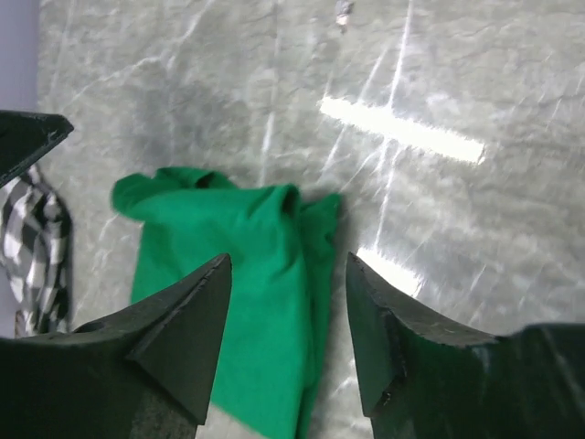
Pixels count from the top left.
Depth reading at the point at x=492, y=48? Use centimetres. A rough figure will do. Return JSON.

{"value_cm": 19}

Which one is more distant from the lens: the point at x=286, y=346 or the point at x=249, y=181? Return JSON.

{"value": "point at x=249, y=181"}

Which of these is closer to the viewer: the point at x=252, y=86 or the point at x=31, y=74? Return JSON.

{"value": "point at x=252, y=86"}

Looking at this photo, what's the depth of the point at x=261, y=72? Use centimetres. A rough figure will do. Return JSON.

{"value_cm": 28}

